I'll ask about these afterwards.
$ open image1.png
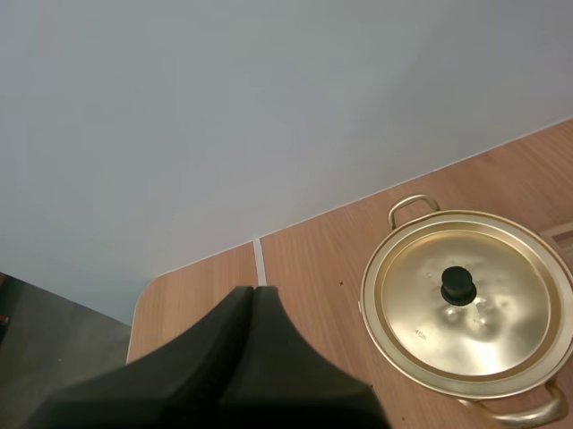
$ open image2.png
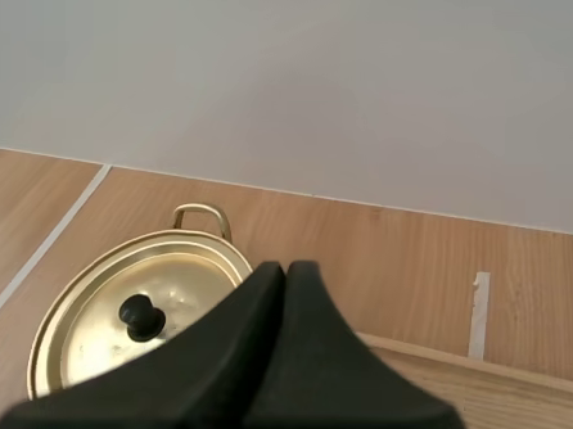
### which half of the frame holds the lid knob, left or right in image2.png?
left

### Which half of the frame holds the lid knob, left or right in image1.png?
right

